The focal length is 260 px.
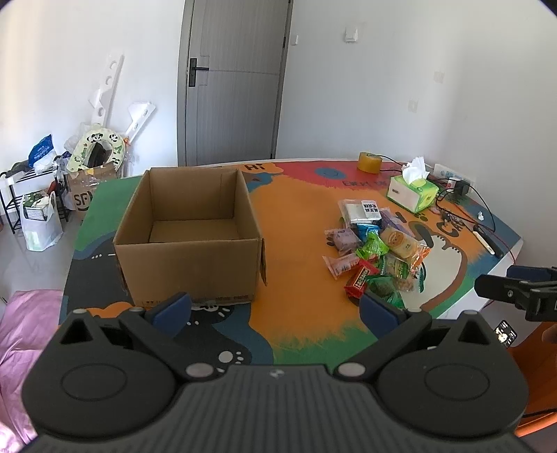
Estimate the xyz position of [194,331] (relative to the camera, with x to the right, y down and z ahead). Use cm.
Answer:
(-9.2, 11.0, 26.4)

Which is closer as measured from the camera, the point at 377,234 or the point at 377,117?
the point at 377,234

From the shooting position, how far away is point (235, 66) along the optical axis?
169.4 cm

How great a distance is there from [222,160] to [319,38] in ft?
4.128

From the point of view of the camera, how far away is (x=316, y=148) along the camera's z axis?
1.697m

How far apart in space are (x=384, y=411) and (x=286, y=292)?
29.2 cm

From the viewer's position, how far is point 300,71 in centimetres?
166.4

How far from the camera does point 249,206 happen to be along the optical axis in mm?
306

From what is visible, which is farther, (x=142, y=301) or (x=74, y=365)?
(x=142, y=301)

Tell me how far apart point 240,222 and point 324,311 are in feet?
0.577

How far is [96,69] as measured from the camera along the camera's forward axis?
121.1 centimetres

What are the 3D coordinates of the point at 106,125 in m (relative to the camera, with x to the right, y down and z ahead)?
(-1.236, -0.779, 1.466)

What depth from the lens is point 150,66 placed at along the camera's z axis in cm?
141.0

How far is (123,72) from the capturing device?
4.368ft

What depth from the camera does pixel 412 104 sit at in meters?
0.952

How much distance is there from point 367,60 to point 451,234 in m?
1.095

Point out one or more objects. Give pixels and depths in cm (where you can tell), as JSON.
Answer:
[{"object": "rack", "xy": [26, 178]}, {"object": "green tissue box", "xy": [413, 190], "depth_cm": 55.5}, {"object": "closed door", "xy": [234, 79], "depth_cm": 175.7}, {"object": "open cardboard box", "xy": [189, 225], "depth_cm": 41.4}]

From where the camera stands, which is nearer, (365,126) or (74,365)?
(74,365)
